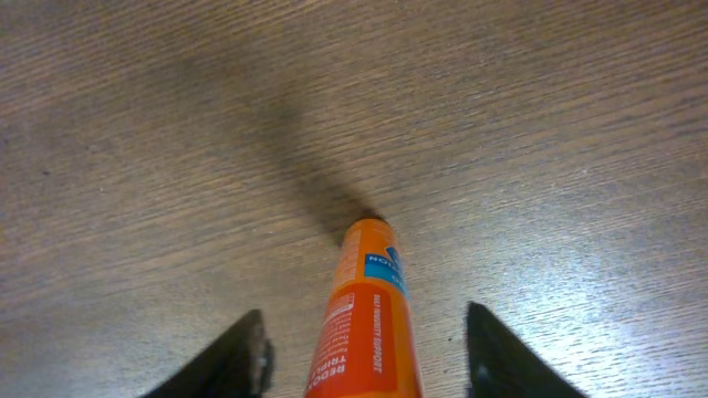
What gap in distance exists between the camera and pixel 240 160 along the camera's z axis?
0.180 m

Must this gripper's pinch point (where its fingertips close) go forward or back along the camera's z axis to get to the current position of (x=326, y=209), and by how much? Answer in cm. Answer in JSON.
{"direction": "forward", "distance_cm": 8.8}

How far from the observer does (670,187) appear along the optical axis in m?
0.170

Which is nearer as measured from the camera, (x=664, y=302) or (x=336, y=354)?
(x=336, y=354)

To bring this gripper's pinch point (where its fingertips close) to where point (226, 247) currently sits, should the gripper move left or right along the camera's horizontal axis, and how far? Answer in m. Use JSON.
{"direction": "left", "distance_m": 0.066}

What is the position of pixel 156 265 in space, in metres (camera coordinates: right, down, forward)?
(-0.107, 0.037, 0.196)

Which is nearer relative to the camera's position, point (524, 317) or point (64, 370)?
point (524, 317)

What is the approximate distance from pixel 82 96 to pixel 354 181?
0.143 metres

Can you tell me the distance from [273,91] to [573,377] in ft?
0.722

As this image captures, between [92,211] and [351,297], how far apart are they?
169 mm

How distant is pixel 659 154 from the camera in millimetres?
167

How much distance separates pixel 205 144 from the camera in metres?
0.180

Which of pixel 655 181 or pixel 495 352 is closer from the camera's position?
pixel 495 352

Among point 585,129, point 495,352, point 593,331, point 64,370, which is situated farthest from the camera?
point 64,370

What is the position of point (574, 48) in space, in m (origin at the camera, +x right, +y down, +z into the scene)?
(0.101, -0.067, 0.160)

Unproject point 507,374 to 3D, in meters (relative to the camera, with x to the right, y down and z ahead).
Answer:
(0.030, 0.033, 0.067)

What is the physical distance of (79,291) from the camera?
7.97 inches

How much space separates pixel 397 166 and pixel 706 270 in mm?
163

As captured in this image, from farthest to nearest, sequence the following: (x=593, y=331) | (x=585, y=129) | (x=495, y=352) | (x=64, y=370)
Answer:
(x=64, y=370) → (x=593, y=331) → (x=585, y=129) → (x=495, y=352)

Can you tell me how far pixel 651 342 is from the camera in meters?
0.188

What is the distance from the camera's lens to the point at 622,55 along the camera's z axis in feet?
0.523

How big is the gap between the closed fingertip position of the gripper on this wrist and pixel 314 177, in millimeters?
98

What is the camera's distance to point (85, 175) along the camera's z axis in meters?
0.187

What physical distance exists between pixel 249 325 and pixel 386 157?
0.113 meters

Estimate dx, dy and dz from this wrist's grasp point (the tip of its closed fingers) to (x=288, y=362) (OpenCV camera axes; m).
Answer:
(-0.036, 0.059, 0.109)

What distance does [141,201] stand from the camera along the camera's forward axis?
188 millimetres

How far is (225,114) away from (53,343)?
0.175 m
